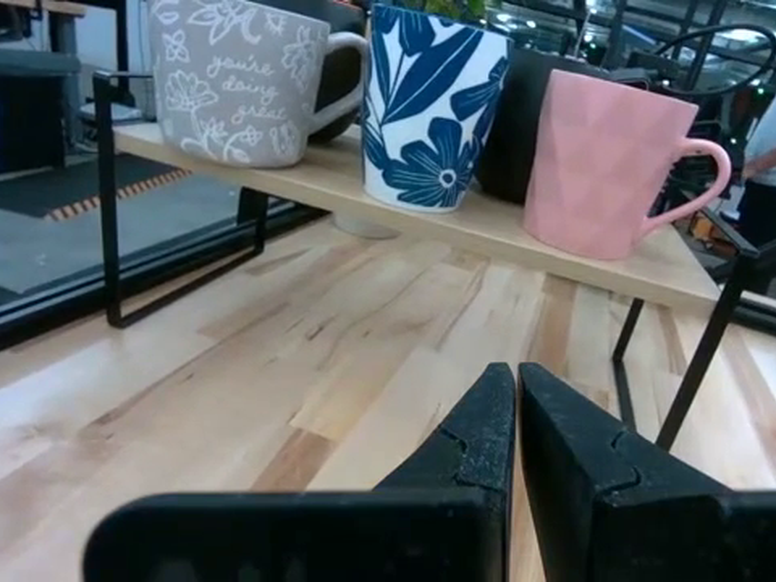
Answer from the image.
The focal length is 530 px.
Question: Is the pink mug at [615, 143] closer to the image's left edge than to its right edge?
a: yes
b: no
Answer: b

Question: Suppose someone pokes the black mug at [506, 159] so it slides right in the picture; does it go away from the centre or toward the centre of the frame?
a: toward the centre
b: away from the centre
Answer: b

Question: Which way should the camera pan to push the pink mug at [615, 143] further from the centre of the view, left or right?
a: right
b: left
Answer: b

